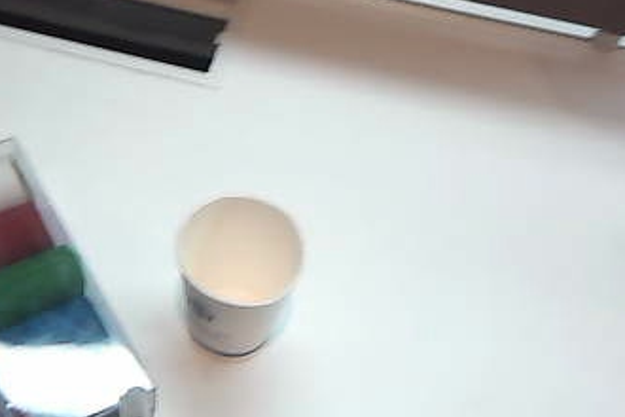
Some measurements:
Could you tell me how long the cup seen at (239, 243) is in the real world? [inches] Digits only.
3.7
Teleop here, how wide is the cup seen at (239, 243) so I can set the jaws? [inches] Digits only.
2.5
Find the distance between the cup seen at (239, 243) and the camera. [inches] Digits only.
19.3
